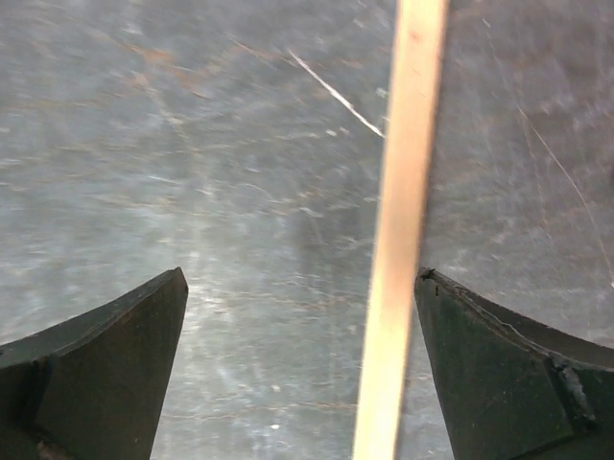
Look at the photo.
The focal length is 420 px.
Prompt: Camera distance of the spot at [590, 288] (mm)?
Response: 225 millimetres

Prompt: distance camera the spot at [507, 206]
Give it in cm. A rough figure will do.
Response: 22 centimetres

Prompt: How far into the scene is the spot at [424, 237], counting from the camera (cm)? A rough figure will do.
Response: 23 centimetres

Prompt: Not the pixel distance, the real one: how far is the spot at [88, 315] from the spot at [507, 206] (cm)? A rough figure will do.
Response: 21 centimetres

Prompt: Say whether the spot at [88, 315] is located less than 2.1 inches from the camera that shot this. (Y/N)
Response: N

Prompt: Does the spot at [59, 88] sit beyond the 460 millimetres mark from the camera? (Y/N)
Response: N

